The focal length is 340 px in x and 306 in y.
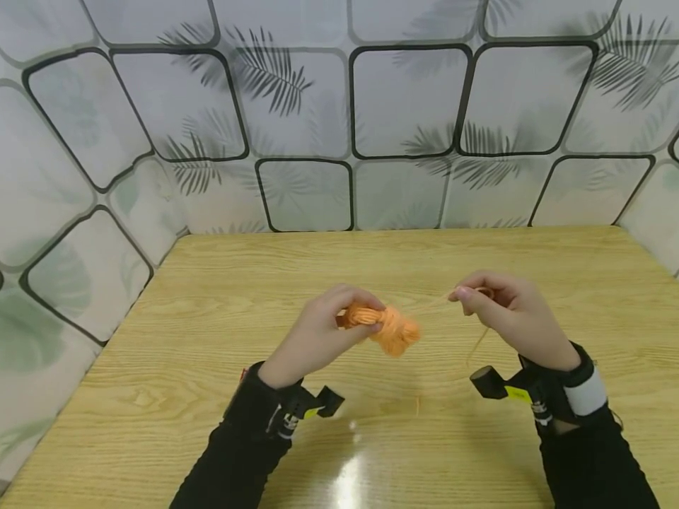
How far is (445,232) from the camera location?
0.737 metres

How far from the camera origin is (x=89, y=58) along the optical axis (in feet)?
1.775

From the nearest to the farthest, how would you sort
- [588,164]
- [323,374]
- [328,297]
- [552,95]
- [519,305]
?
[519,305], [328,297], [323,374], [552,95], [588,164]

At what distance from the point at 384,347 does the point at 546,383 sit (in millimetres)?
155

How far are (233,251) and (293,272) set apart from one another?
6.35 inches

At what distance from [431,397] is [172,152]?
63.6 cm

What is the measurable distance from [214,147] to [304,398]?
1.716ft

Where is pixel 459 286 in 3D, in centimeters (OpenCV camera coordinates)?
(11.0, 3.2, 30.6)

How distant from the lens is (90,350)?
1.751 feet

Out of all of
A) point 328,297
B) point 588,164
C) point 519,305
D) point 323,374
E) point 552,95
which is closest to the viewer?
point 519,305

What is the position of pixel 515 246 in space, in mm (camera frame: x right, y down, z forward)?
(369, -17, 693)

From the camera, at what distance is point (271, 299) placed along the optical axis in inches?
24.18

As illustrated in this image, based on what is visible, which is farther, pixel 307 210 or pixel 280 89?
pixel 307 210

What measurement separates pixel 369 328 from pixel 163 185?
59.3 cm

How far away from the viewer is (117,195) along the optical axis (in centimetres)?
59.9

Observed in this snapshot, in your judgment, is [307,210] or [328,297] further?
[307,210]

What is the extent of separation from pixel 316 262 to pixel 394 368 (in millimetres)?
282

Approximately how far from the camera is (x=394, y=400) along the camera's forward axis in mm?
459

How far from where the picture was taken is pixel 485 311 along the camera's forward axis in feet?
0.941

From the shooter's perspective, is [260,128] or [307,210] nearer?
[260,128]

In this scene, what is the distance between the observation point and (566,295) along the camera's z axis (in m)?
0.582

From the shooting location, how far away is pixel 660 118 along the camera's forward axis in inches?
22.29

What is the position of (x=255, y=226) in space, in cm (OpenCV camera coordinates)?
(-18.6, -7.1, 77.1)
